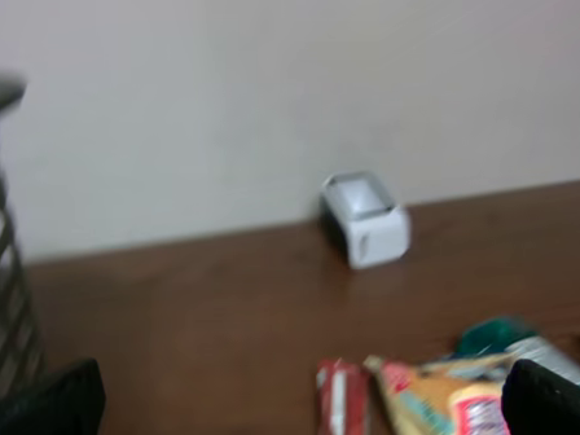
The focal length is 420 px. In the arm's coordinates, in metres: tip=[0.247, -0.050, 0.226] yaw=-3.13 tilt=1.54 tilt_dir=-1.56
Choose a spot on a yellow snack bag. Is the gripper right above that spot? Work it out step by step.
Yellow snack bag: pixel (442, 395)
Where the gripper would land: below the image
Offset right in the image ≈ 0.106 m
Offset up in the image ≈ 0.149 m
Image right, in the arm's axes = (cos(yaw), sin(yaw)) = (cos(-3.13), sin(-3.13)) = (-1.000, -0.012)
Image up, in the arm's axes = (-sin(yaw), cos(yaw)) = (0.012, -1.000)
Move = offset right * image right + offset up * image up = 0.106 * (-1.000, -0.012) + 0.149 * (0.012, -1.000) = (-0.104, -0.150) m
New position = tip + move = (0.247, -0.050) + (-0.104, -0.150) = (0.143, -0.200) m
Distance to move = sqrt((-0.104)^2 + (-0.150)^2) = 0.183 m
Lined up (within 0.02 m)? 0.183 >= 0.02, so no
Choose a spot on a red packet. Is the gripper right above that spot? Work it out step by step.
Red packet: pixel (341, 376)
Where the gripper would land: below the image
Offset right in the image ≈ 0.037 m
Offset up in the image ≈ 0.206 m
Image right, in the arm's axes = (cos(yaw), sin(yaw)) = (cos(-3.13), sin(-3.13)) = (-1.000, -0.012)
Image up, in the arm's axes = (-sin(yaw), cos(yaw)) = (0.012, -1.000)
Move = offset right * image right + offset up * image up = 0.037 * (-1.000, -0.012) + 0.206 * (0.012, -1.000) = (-0.035, -0.206) m
New position = tip + move = (0.247, -0.050) + (-0.035, -0.206) = (0.212, -0.256) m
Distance to move = sqrt((-0.035)^2 + (-0.206)^2) = 0.209 m
Lined up (within 0.02 m)? 0.209 >= 0.02, so no
